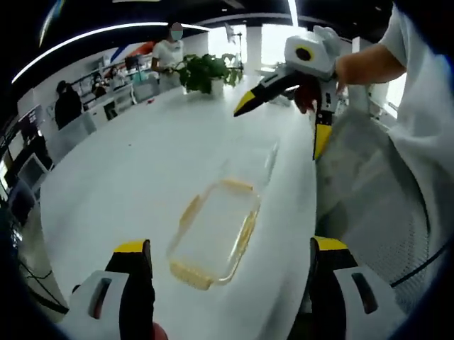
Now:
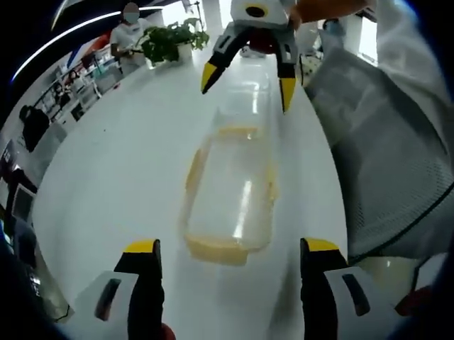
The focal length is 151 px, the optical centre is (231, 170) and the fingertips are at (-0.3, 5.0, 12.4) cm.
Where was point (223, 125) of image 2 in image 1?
[226, 176]
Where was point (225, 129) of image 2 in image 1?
[226, 181]
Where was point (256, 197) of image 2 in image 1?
[233, 244]
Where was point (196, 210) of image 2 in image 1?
[184, 240]
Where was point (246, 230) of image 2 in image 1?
[216, 266]
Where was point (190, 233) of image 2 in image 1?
[174, 256]
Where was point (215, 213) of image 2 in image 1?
[197, 247]
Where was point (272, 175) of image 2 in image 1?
[249, 232]
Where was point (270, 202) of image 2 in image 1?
[239, 251]
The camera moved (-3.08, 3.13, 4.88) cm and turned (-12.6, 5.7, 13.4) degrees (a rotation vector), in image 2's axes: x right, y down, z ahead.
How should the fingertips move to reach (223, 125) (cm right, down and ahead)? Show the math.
Same point in image 1: (226, 176)
Lens distortion: too large to triangulate
Estimated depth ≈ 27.4 cm
Right of the camera ≈ -1.5 cm
Down from the camera ≈ -8.6 cm
From the fingertips = (right, down, depth) - fingertips = (-1.5, -8.6, 27.4) - (-0.3, 5.0, 12.4) = (-1.2, -13.6, 15.0) cm
Between the fingers? no
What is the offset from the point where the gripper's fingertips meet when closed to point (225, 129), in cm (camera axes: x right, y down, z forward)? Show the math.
Same point in image 1: (226, 181)
Lens distortion: too large to triangulate
Estimated depth ≈ 26.2 cm
Right of the camera ≈ -1.0 cm
Down from the camera ≈ -7.4 cm
From the fingertips = (right, down, depth) - fingertips = (-1.0, -7.4, 26.2) - (-0.3, 5.0, 12.4) = (-0.7, -12.4, 13.8) cm
Between the fingers? no
